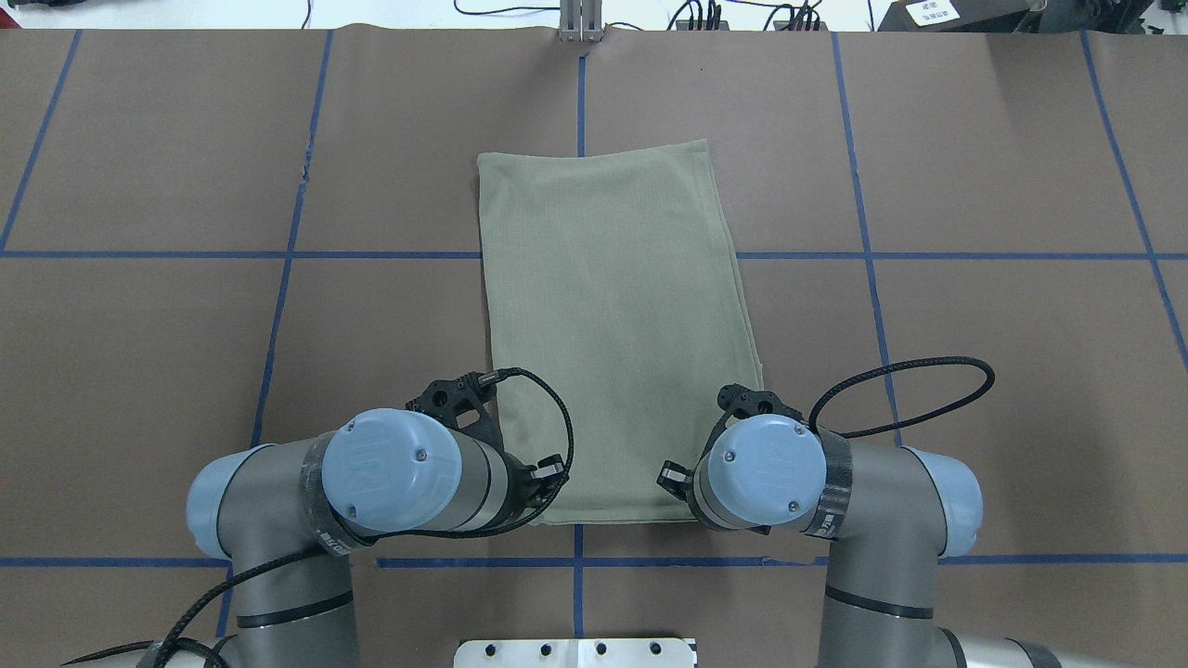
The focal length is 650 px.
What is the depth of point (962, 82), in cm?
102.0
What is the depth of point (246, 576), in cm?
42.9
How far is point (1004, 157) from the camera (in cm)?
97.1
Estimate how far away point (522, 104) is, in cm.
98.5
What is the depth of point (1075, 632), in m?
0.74
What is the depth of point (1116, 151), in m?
0.97
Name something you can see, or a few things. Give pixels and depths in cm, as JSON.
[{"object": "aluminium frame post", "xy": [580, 20], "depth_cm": 99.1}]
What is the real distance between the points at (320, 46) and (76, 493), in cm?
71.5
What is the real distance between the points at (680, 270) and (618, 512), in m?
0.33
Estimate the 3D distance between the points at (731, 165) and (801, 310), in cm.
23.6
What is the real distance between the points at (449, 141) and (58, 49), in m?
0.65
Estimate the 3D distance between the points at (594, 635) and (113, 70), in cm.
109.0
